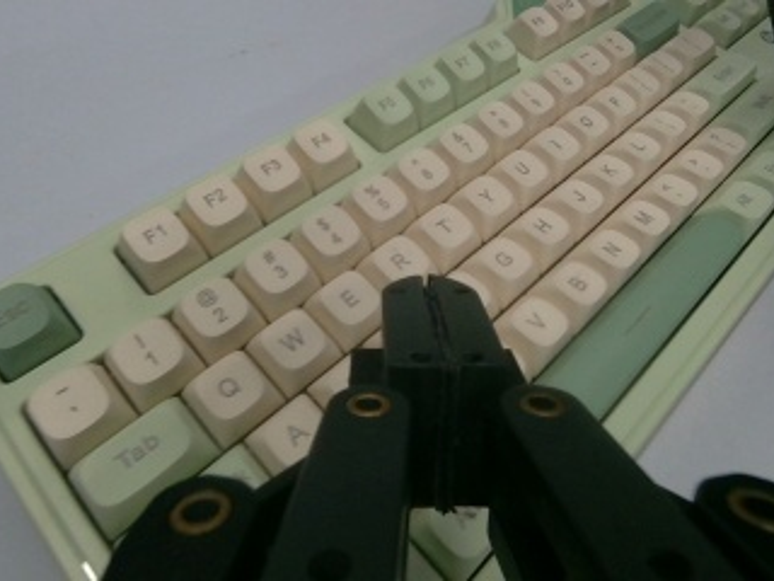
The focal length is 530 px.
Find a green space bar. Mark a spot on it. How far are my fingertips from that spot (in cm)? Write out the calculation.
Where the fingertips would meet: pixel (417, 321), depth: about 11.2 cm
Green space bar: pixel (596, 369), depth: about 13.6 cm
Ahead = object depth - fingertip depth = 13.6 - 11.2 = 2.4 cm
Right of the fingertips: about 4.9 cm
Down from the fingertips: about 1.4 cm
Distance = sqrt(ahead^2 + right^2 + down^2) = sqrt(2.4^2 + 4.9^2 + 1.4^2) = 5.6 cm
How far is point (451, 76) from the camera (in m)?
0.19
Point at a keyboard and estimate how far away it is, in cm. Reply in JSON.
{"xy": [596, 163], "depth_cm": 17.9}
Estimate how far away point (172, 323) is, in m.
0.14
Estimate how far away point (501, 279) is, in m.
0.15
